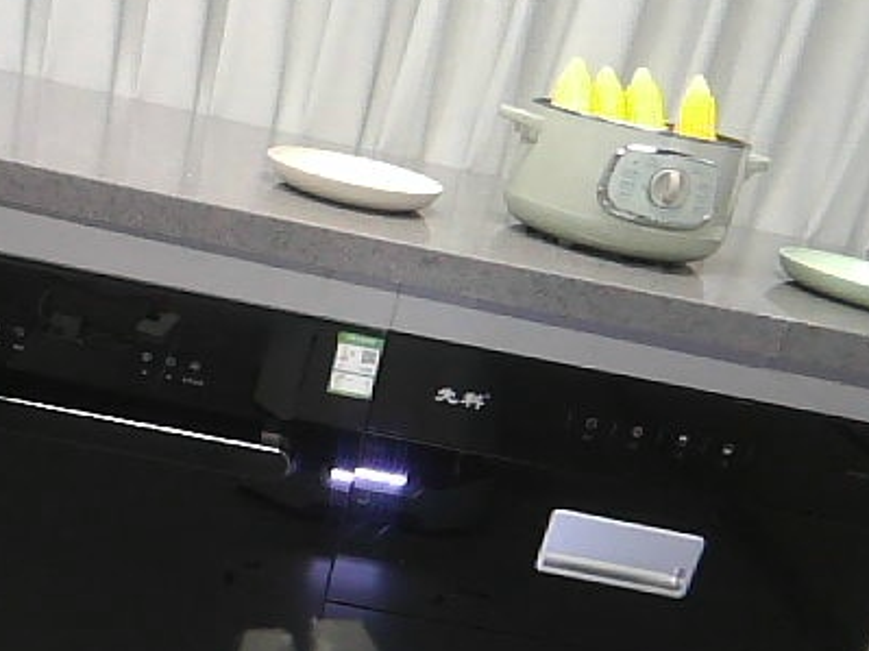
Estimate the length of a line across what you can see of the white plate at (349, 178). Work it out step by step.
True size ~ 17.6 cm
Endpoints: (270, 162), (434, 197)
Apparent size = sqrt((434 - 270)**2 + (197 - 162)**2) = 168 px
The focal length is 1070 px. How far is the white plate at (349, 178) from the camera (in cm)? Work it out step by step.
Depth = focal length * true size / apparent size = 1070 * 17.6 / 168 = 112.1 cm
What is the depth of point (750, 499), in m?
1.11
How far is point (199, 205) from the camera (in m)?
1.01
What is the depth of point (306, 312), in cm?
104.6
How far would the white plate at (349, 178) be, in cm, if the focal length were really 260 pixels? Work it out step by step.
Depth = focal length * true size / apparent size = 260 * 17.6 / 168 = 27.2 cm
